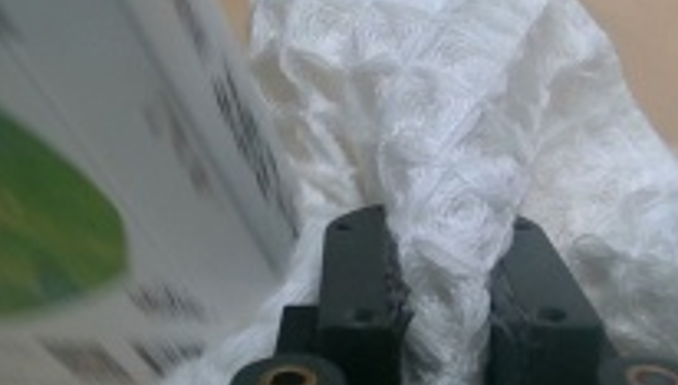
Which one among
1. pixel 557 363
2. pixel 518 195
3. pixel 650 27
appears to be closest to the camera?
pixel 557 363

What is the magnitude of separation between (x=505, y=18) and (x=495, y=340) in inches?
1.79

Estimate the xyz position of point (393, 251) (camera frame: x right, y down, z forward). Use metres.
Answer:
(0.007, 0.007, 0.089)

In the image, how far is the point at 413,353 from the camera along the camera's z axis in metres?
0.08

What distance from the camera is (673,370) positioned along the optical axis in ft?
0.23

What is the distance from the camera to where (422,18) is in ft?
0.32

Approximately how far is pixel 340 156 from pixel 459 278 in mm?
27

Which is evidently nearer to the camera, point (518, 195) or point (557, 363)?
point (557, 363)

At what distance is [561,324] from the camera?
7.1cm

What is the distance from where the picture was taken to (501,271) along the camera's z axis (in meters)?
0.08

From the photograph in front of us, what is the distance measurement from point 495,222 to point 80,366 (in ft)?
0.32

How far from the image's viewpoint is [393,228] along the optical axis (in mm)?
91

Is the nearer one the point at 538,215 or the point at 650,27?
the point at 538,215

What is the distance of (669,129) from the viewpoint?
15.3cm

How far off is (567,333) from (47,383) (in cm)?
12.2

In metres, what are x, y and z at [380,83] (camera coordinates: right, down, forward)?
(0.006, -0.014, 0.096)

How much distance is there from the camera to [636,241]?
0.09 metres

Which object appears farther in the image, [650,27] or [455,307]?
[650,27]

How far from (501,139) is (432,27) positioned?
0.02 metres

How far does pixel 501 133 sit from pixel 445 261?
21mm

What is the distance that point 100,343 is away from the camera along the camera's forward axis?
5.02 inches

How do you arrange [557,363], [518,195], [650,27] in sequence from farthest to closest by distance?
[650,27] → [518,195] → [557,363]

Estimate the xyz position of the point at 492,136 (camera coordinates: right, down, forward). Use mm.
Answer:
(20, -7, 93)
